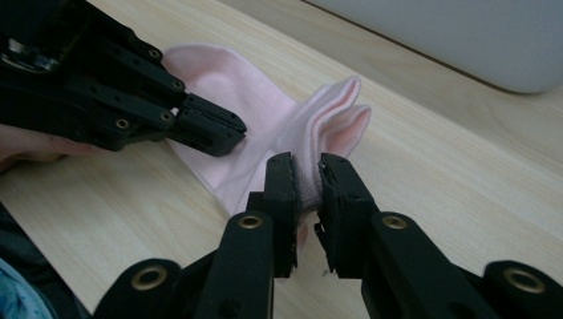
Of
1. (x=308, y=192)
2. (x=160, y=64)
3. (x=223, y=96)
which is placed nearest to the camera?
(x=308, y=192)

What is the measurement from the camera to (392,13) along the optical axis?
0.21 metres

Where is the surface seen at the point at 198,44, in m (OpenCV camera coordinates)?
(-0.056, -0.078, 0.196)

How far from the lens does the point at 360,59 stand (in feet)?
0.73

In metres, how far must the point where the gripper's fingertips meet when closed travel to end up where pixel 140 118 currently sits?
0.09

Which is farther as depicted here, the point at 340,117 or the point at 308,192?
the point at 340,117

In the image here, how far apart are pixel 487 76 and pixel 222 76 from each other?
0.19m

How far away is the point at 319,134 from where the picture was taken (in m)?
0.12

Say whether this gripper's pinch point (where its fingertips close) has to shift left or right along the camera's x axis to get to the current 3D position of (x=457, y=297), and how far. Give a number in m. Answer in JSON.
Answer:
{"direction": "right", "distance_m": 0.021}

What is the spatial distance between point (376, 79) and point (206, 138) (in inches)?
5.17

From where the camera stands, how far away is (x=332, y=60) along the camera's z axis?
0.22 metres

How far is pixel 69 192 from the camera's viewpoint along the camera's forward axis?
18.8 centimetres

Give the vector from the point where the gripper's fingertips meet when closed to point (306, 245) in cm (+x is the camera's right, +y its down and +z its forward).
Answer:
(0.5, 4.2, 5.2)

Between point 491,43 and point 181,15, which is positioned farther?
point 181,15

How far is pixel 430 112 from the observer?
19.8cm

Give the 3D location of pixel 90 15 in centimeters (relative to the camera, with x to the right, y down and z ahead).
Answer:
(-9.1, -6.9, 13.8)

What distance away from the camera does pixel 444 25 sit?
189mm

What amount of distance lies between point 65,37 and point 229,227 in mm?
121

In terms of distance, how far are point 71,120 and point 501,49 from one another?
240 mm

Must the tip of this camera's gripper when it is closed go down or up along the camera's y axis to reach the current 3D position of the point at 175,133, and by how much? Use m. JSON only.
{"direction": "up", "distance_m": 0.021}

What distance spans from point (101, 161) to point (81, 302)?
0.287ft

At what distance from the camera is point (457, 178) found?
0.18 m

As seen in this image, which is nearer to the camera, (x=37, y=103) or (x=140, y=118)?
(x=37, y=103)

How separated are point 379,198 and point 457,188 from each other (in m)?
0.05

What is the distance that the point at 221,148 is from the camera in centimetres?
17.9

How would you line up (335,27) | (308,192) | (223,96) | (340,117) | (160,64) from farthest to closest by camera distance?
(335,27) → (223,96) → (160,64) → (340,117) → (308,192)

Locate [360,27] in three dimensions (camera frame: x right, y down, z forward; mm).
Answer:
(66, -109, 238)
